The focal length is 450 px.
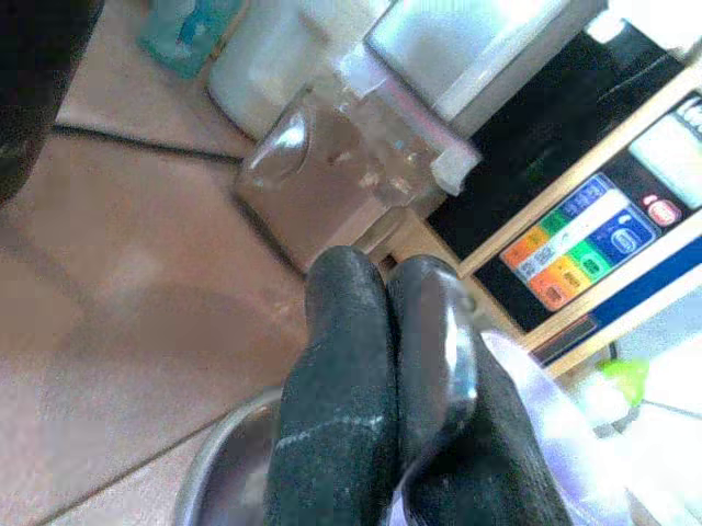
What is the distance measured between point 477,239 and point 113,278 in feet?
0.94

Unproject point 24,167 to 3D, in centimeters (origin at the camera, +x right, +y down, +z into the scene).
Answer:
(-13.2, -3.7, 17.5)

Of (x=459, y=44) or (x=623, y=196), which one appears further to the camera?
(x=623, y=196)

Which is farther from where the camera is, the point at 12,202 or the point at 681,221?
the point at 681,221

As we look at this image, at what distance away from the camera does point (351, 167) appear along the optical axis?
28.6cm

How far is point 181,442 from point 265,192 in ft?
0.60

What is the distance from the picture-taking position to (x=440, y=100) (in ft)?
0.85

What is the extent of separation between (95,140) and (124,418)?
18.6cm

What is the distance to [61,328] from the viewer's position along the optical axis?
0.18 metres

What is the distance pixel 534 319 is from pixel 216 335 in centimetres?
27.1

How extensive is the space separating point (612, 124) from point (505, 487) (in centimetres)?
36.2

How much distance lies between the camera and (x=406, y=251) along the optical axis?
1.379 feet

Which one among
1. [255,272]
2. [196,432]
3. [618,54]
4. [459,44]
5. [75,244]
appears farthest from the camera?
[618,54]

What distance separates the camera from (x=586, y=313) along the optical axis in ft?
1.19

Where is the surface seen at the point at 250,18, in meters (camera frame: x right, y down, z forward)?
(-0.096, -0.225, 0.406)

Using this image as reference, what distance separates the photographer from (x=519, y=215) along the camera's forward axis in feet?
1.23

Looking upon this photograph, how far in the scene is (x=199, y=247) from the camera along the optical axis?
27.5 centimetres

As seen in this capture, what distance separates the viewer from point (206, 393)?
20.7 cm

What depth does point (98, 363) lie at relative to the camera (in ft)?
0.60

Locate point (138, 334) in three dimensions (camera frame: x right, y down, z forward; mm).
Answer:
(-100, 34, 204)

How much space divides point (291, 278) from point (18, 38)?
211 mm

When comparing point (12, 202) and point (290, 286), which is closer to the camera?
point (12, 202)

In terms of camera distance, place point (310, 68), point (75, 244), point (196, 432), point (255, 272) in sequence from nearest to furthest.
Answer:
point (196, 432) < point (75, 244) < point (255, 272) < point (310, 68)
